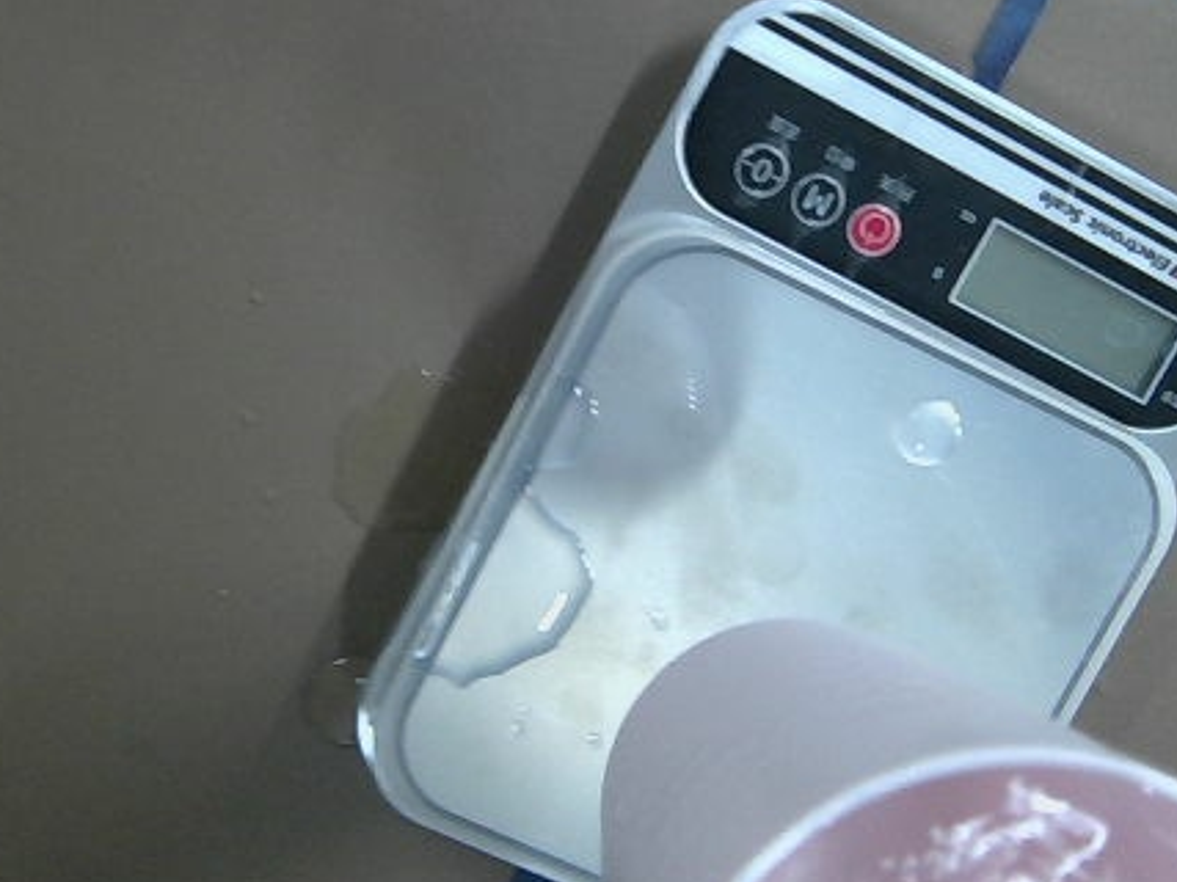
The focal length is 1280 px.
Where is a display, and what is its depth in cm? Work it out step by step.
Position in the image: (1070, 312)
Endpoints: (972, 259), (1161, 362)
Apparent size = √((1161 − 972)² + (362 − 259)²) = 215 px
Physical size ≈ 5.2 cm
Depth = focal length × physical size / apparent size = 1280 × 5.2 / 215 = 31.0 cm
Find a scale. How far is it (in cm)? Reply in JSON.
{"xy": [836, 533], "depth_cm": 28.3}
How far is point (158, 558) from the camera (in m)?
0.31
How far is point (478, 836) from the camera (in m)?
0.29
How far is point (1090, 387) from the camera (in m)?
0.30
